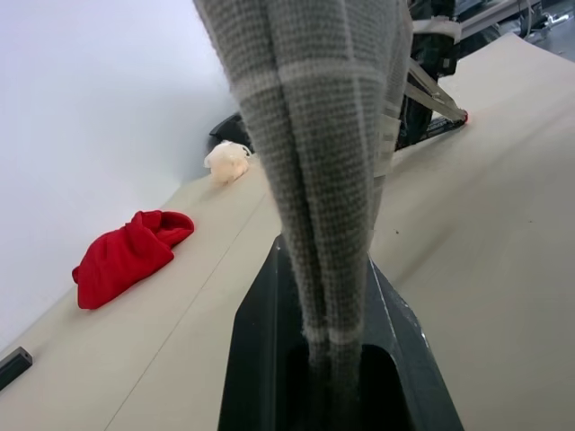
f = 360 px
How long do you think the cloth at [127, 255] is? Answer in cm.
17.0cm

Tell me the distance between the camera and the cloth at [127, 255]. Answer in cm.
46.8cm

